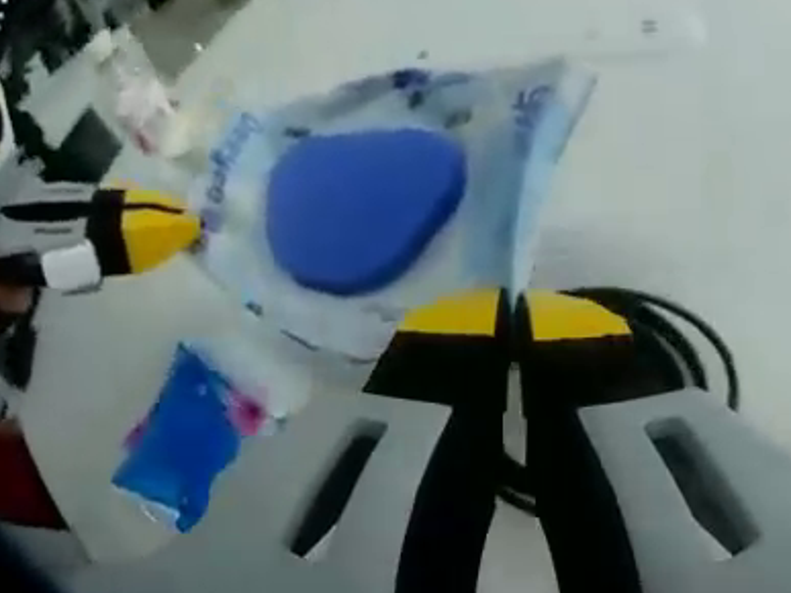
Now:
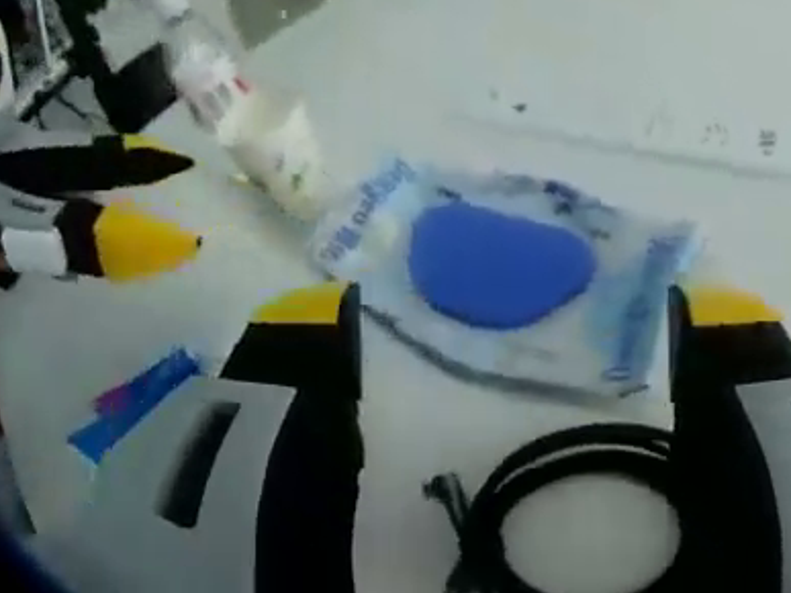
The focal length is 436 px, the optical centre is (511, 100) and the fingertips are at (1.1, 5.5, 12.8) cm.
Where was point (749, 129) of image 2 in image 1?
[631, 22]
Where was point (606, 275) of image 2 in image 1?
[478, 168]
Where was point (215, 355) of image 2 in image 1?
[213, 348]
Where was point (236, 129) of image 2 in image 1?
[181, 140]
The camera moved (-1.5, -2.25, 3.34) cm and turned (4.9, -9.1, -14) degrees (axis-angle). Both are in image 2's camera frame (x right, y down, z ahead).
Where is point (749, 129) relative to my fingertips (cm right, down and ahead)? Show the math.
Same point in image 1: (631, 22)
Lens distortion: too large to triangulate
Depth by eye ≈ 29.1 cm
Right of the camera ≈ 17.8 cm
Down from the camera ≈ 2.2 cm
Offset = (right, down, depth) − fingertips = (17.8, 2.2, 29.1) − (1.1, 5.5, 12.8) = (16.7, -3.3, 16.3) cm
Between the fingers? no
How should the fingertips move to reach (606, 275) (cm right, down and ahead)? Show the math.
Same point in image 1: (478, 168)
Lens distortion: too large to triangulate
Depth by eye ≈ 20.9 cm
Right of the camera ≈ 4.9 cm
Down from the camera ≈ 9.0 cm
Offset = (right, down, depth) − fingertips = (4.9, 9.0, 20.9) − (1.1, 5.5, 12.8) = (3.8, 3.5, 8.1) cm
Between the fingers? no
